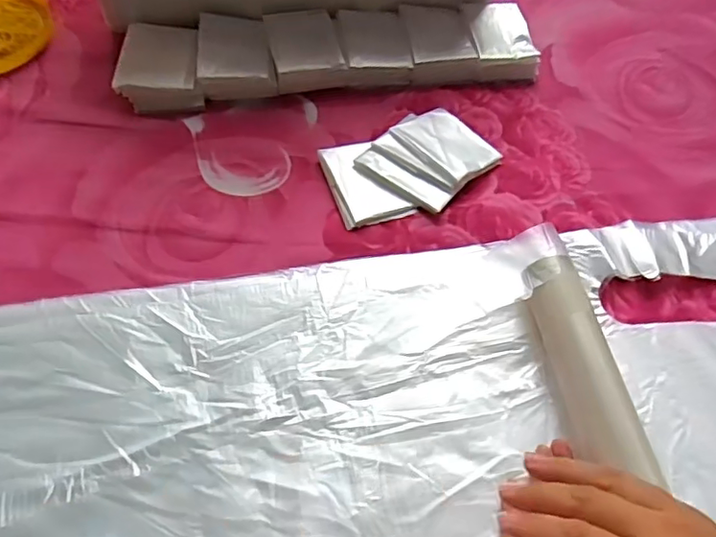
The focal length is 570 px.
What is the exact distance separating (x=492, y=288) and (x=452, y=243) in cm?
6.5

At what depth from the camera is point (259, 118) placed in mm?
527

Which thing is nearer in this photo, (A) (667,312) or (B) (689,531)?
(B) (689,531)

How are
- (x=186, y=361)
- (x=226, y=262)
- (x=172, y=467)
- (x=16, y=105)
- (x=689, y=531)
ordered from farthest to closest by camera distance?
(x=16, y=105) > (x=226, y=262) > (x=186, y=361) > (x=172, y=467) > (x=689, y=531)

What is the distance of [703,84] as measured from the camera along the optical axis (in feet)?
1.82

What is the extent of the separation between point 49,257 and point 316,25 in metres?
0.32

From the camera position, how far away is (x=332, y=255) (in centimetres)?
45.2

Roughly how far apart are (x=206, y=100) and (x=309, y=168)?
0.12 m

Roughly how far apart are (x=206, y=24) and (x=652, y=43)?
45.7cm

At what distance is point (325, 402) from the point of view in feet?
1.27

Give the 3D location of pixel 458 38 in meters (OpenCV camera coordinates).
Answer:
(0.099, -0.224, 0.555)

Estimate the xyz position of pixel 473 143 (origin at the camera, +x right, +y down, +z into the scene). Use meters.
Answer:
(0.102, -0.111, 0.502)

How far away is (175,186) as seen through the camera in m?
0.49

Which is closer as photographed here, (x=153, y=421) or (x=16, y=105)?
(x=153, y=421)

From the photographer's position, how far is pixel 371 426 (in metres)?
0.38

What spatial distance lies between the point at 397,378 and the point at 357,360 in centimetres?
3.1

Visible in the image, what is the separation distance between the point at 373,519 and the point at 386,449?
0.139 ft

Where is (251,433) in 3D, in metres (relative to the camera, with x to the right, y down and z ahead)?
(-0.068, 0.107, 0.378)

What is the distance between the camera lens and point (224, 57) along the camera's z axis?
1.748 ft

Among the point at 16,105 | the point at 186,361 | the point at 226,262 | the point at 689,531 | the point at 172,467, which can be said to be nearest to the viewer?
the point at 689,531

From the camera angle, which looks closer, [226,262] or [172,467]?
[172,467]

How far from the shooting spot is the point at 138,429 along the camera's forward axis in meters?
0.38

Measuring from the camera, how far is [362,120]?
0.53 m
